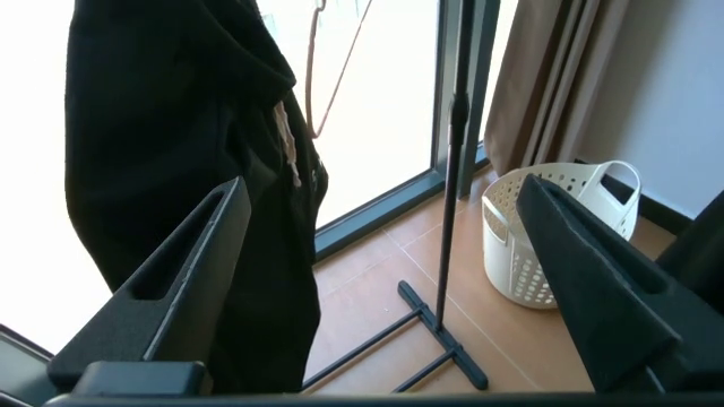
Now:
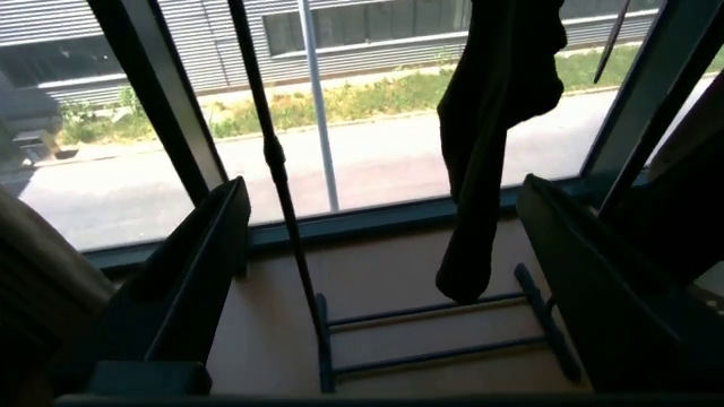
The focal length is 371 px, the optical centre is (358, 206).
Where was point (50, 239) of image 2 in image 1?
out of view
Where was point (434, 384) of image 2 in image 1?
out of view
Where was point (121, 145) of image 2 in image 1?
out of view
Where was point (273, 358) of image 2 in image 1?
out of view
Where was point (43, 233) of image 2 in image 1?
out of view
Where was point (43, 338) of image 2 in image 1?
out of view
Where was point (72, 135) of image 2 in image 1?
out of view
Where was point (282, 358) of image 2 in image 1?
out of view
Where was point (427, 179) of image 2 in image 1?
hidden
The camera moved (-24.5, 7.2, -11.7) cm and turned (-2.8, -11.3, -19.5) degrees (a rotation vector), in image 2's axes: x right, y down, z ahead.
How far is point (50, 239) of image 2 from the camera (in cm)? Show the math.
Match in image 1: out of view, so can't triangulate
Depth ≈ 119.8 cm
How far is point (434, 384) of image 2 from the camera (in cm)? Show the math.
Match in image 1: out of view, so can't triangulate
Depth ≈ 113.6 cm
